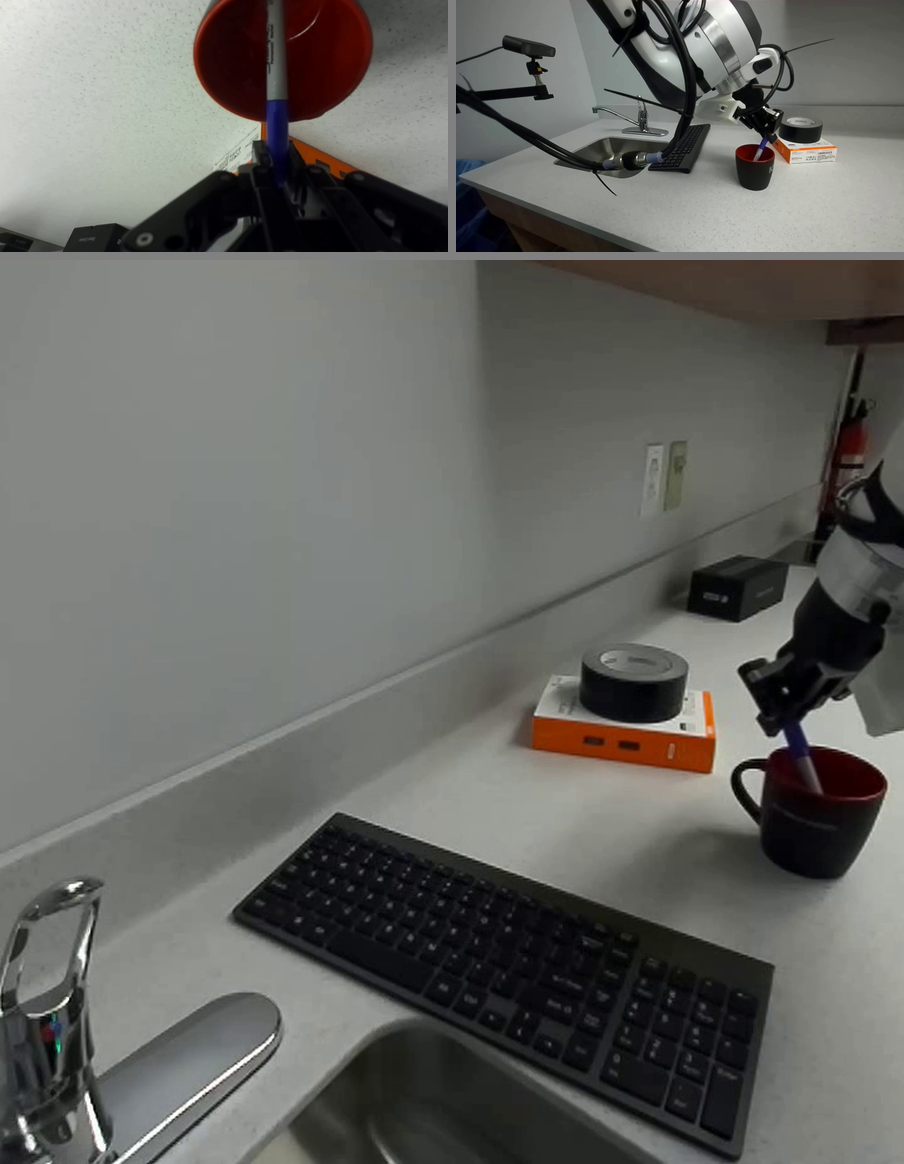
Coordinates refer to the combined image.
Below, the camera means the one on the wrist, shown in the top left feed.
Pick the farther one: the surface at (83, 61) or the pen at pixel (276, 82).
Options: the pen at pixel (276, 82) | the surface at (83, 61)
the surface at (83, 61)
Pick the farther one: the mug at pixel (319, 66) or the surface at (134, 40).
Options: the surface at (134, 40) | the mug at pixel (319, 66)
the surface at (134, 40)
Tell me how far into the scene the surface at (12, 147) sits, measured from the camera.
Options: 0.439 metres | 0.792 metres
0.439 metres
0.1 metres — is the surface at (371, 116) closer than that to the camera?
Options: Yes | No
No
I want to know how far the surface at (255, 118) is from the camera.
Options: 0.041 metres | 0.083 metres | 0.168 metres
0.168 metres
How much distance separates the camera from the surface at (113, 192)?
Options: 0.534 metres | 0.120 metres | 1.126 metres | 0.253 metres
0.534 metres
